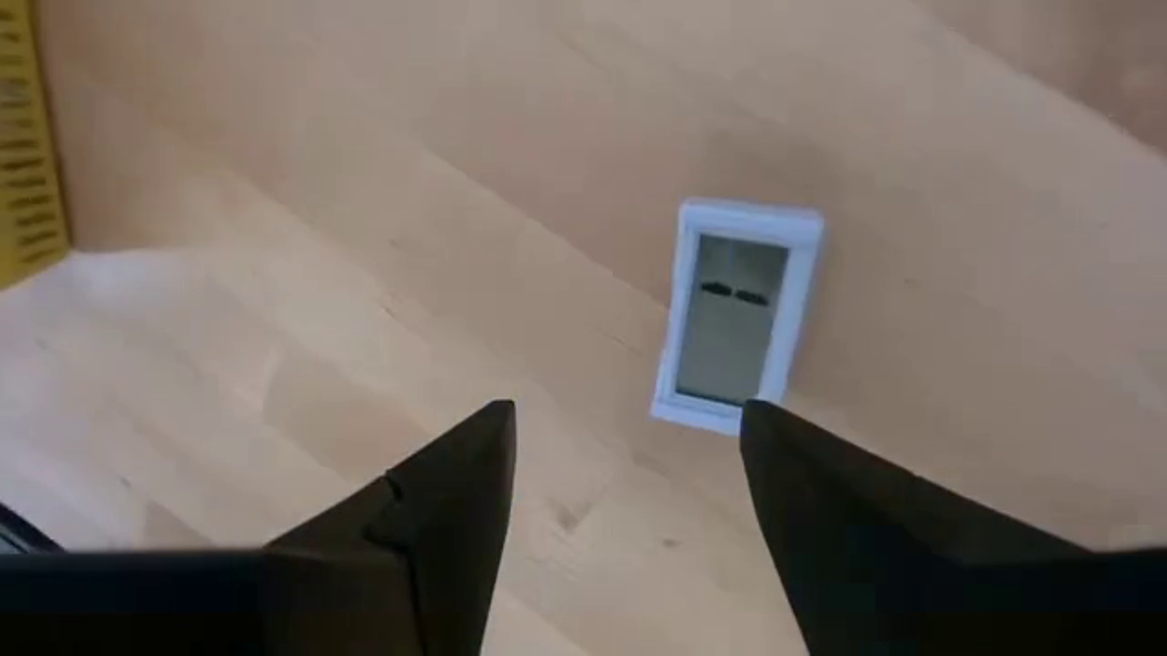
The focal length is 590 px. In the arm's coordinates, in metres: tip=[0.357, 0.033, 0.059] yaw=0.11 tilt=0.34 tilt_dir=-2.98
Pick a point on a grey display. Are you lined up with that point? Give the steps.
Grey display: pixel (741, 314)
Spot straight below the gripper: (693, 315)
Gap right in the picture: about 0.013 m
Gap up in the picture: about 0.002 m
Picture right, in the arm's axes = (cos(yaw), sin(yaw)) = (cos(0.11), sin(0.11)) = (0.994, 0.110)
Picture up, in the arm's axes = (-sin(yaw), cos(yaw)) = (-0.110, 0.994)
Move = gap right * picture right + gap up * picture up = 0.013 * (0.994, 0.110) + 0.002 * (-0.110, 0.994) = (0.013, 0.003) m
Target = tip + move = (0.357, 0.033) + (0.013, 0.003) = (0.370, 0.036) m
Length of the move = sqrt(0.013^2 + 0.003^2) = 0.013 m
Lined up (within 0.02 m)? 0.013 < 0.02, so yes
